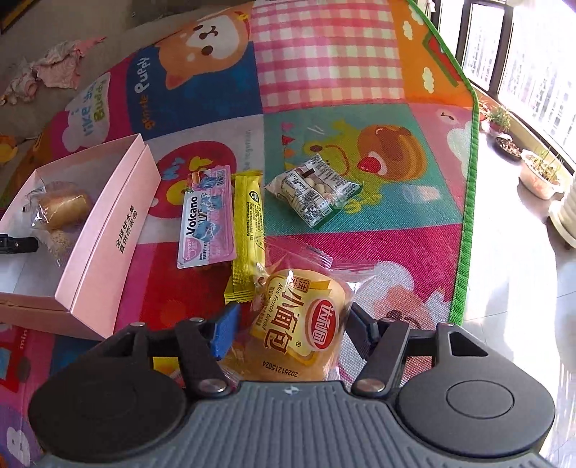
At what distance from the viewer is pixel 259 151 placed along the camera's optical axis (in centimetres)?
30.0

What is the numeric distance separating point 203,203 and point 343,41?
28.0cm

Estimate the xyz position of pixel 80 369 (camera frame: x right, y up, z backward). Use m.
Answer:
(-0.058, -0.035, -0.050)

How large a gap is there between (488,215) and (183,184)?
0.34 m

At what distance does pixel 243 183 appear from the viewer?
0.24m

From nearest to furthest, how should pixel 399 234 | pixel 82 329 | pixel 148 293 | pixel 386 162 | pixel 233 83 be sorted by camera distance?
pixel 82 329
pixel 148 293
pixel 399 234
pixel 386 162
pixel 233 83

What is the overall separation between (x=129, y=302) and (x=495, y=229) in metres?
0.35

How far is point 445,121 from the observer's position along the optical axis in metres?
0.29

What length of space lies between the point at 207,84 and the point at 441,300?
36.2cm

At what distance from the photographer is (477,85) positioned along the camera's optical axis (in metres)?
1.76

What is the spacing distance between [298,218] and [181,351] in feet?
0.60

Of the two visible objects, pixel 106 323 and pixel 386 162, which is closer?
pixel 106 323

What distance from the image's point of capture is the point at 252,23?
0.893ft

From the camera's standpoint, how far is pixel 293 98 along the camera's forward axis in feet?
1.03

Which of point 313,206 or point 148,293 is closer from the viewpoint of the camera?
point 148,293

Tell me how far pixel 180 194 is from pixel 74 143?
0.935 feet

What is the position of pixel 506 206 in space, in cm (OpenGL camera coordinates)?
(25.4, 4.2, -24.1)

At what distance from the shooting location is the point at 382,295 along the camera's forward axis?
189 mm

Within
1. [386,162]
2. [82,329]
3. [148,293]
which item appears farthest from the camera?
[386,162]

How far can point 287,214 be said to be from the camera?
24.3 cm

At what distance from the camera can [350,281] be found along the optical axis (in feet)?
0.65

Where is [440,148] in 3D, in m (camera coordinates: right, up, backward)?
(0.178, 0.113, -0.274)

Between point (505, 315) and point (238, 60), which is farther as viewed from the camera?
point (238, 60)
